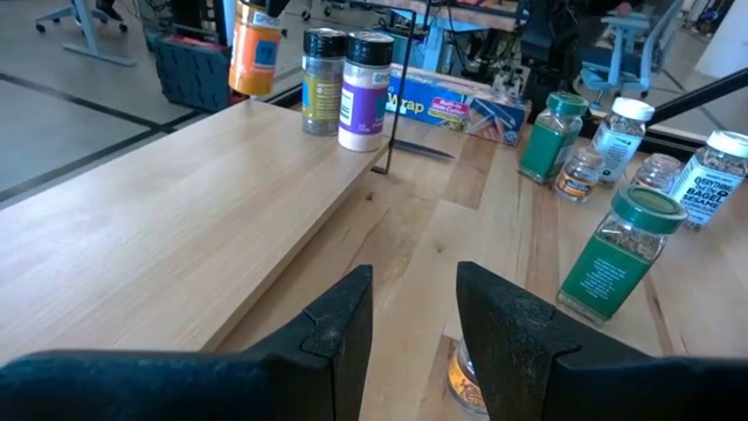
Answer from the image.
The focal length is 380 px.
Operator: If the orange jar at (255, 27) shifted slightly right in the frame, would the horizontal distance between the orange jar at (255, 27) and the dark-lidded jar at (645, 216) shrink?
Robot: yes
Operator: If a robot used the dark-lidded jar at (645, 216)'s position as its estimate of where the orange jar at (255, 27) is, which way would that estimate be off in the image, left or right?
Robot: right
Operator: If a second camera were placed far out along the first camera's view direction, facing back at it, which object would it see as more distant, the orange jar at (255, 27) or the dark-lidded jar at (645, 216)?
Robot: the dark-lidded jar
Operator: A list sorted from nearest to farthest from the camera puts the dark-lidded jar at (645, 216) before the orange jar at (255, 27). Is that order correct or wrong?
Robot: correct
